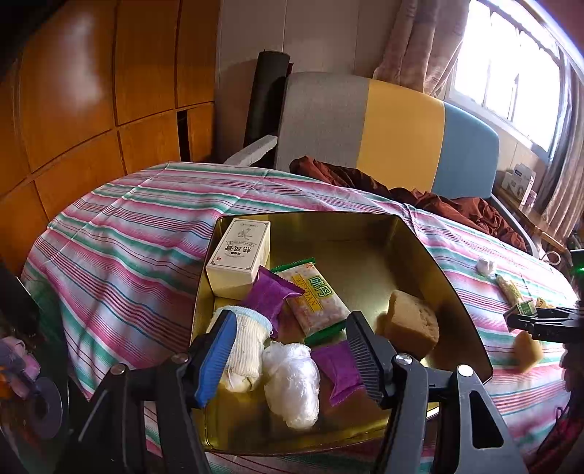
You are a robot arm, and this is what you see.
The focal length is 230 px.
Operator: So which is further, the spot at pixel (172, 236) or the spot at pixel (173, 311)?
Robot: The spot at pixel (172, 236).
Operator: How far does the spot at pixel (175, 299) lie from the point of view of this shot in inches? Roughly is fine.
Robot: Roughly 10 in.
Operator: how much farther is the spot at pixel (458, 251) compared to the spot at pixel (463, 358)
In inches, please. Roughly is fine.
Robot: Roughly 7 in.
Operator: Range to the spot at pixel (287, 272) in inches? Roughly is fine.
Robot: Roughly 11 in.
Operator: What's the depth to the spot at pixel (130, 224) in inches? Roughly is fine.
Robot: Roughly 14 in.
Operator: I need the actual distance from the spot at pixel (175, 299) to the spot at pixel (130, 224), not the on-screen one. In inches, please. Roughly is fine.
Robot: Roughly 10 in.
Operator: Straight-line distance, the spot at pixel (172, 236) to the spot at pixel (463, 358) in inches? Roughly is fine.
Robot: Roughly 18 in.
